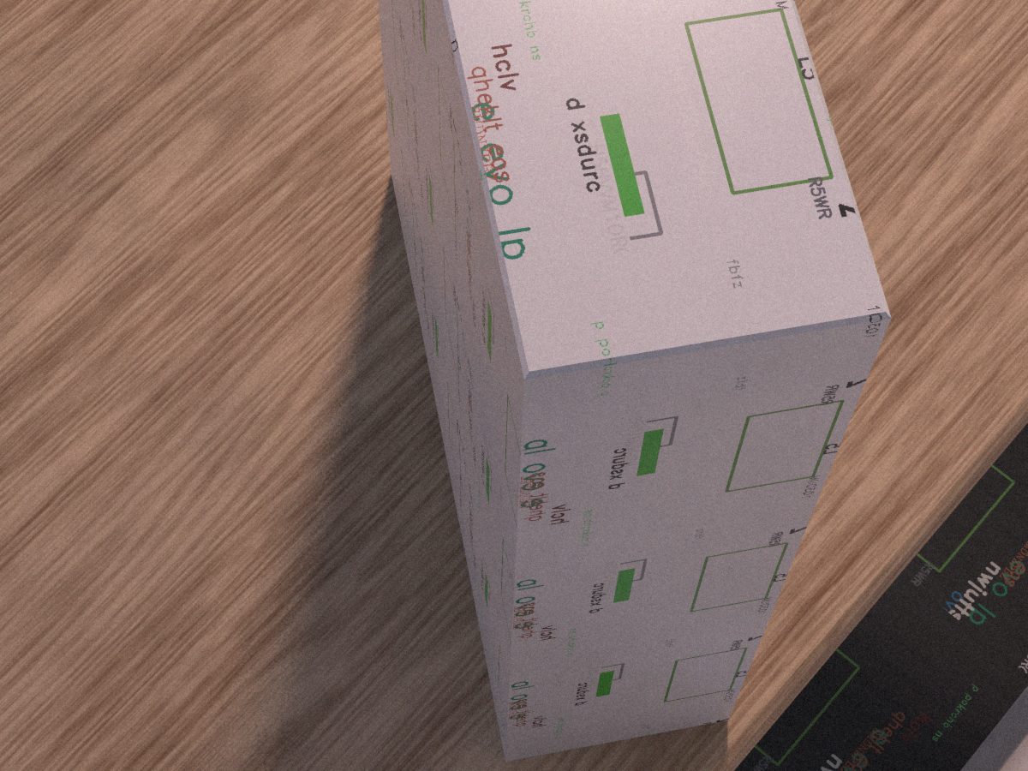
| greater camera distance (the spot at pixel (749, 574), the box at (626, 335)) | spot at pixel (749, 574) |
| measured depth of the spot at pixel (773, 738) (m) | 1.360 |
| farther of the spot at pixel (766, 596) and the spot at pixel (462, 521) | spot at pixel (462, 521) |
